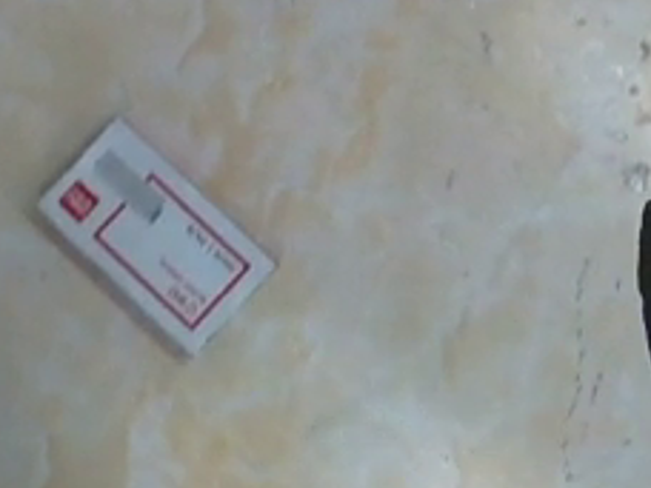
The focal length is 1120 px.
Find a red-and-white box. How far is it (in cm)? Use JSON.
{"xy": [158, 238], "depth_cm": 34.2}
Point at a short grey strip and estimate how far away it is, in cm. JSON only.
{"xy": [124, 175], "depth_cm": 34.6}
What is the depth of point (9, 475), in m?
0.338
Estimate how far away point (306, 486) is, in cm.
34.1
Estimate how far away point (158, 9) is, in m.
0.370
